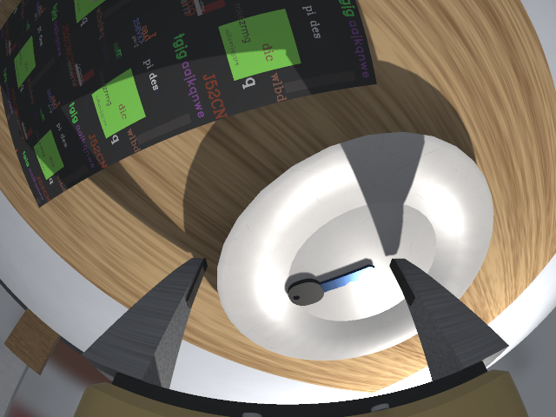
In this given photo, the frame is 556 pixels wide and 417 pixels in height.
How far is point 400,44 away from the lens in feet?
0.236

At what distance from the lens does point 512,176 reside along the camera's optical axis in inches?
3.89

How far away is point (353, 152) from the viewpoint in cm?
7.8

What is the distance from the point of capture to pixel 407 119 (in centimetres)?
8.8

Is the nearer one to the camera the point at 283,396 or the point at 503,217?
the point at 503,217

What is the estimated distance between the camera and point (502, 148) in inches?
3.56

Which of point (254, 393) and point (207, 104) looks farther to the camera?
point (254, 393)

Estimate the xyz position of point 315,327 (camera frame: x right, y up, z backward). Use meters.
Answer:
(0.026, -0.083, -0.145)

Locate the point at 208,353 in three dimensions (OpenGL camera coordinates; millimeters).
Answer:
(-67, -139, -183)

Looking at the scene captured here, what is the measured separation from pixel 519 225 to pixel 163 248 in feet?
0.899

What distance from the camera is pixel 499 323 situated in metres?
0.212

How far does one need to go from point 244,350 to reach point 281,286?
0.100 metres

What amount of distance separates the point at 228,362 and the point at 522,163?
12.12 inches

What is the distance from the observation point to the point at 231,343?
16.9cm

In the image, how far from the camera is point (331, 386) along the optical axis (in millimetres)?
232

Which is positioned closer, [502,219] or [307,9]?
[307,9]

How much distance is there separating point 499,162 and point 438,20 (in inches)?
3.66
